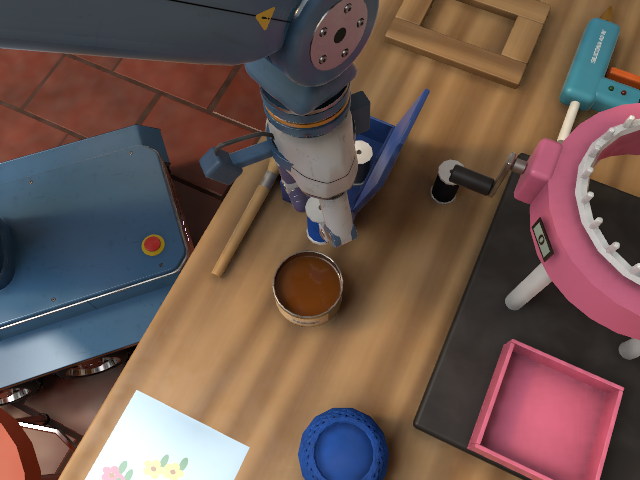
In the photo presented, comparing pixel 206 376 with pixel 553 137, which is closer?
pixel 206 376

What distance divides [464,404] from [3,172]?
120.8 centimetres

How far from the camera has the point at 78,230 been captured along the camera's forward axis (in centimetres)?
121.3

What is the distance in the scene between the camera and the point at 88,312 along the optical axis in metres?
1.215

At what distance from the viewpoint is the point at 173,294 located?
0.627m

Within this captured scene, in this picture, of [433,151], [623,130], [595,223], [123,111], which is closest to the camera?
[595,223]

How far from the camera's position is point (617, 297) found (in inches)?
17.00

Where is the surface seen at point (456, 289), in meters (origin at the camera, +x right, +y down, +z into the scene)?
(0.148, 0.054, 0.627)

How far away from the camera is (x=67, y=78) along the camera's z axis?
5.527ft

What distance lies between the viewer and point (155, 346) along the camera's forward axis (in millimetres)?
605

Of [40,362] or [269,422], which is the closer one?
[269,422]

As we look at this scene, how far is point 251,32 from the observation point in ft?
0.885

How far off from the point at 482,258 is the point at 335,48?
14.73 inches

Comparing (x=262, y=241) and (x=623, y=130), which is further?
(x=262, y=241)

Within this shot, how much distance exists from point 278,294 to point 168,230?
68.3cm

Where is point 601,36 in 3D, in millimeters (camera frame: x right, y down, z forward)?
(349, -252, 718)

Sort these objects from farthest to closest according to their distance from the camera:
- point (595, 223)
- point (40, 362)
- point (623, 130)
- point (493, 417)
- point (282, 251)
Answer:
point (40, 362), point (282, 251), point (493, 417), point (623, 130), point (595, 223)

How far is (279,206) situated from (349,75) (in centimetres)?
32.5

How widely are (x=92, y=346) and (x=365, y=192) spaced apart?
0.836 metres

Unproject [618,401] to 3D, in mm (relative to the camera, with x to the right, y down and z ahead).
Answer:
(278, 151, 540)

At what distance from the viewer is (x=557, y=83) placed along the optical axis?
72.9 centimetres

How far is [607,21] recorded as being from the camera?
28.68 inches

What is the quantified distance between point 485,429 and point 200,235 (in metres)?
1.068
